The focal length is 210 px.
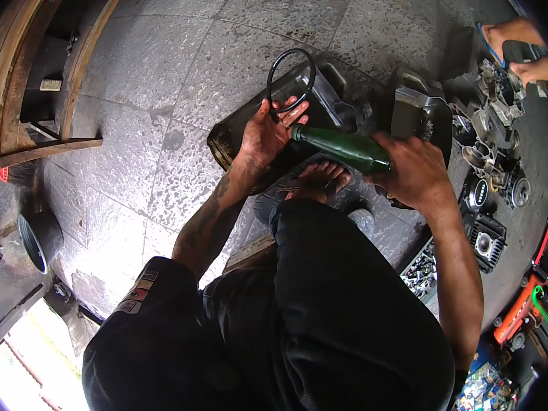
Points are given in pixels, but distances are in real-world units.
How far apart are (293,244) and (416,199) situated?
7.15 inches

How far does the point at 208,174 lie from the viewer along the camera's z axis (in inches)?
19.90

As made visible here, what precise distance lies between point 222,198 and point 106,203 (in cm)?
49.9

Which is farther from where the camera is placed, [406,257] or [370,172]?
[406,257]

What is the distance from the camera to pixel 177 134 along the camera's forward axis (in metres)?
0.473

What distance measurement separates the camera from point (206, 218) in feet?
1.109

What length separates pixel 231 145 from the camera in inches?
18.71

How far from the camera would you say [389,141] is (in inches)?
8.85

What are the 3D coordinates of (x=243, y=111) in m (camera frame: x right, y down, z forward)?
(-0.068, -0.213, 0.439)

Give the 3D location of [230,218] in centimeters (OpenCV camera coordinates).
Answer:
(-7.5, 2.3, 36.2)

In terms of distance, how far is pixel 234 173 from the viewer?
0.353 meters

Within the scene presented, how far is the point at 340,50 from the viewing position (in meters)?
0.399

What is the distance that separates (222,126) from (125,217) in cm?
42.9

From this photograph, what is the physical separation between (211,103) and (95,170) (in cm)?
44.8

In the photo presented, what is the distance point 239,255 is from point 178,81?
47.9 cm

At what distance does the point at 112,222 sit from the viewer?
55.5cm

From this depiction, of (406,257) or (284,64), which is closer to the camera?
(284,64)

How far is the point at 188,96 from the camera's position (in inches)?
17.41

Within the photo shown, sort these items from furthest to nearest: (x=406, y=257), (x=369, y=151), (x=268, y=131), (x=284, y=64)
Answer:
(x=406, y=257) → (x=284, y=64) → (x=268, y=131) → (x=369, y=151)

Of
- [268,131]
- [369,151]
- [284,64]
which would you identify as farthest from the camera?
[284,64]

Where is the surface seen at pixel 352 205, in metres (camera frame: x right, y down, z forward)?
(0.207, 0.001, 0.529)

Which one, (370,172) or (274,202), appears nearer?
(370,172)

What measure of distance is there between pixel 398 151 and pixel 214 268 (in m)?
0.561
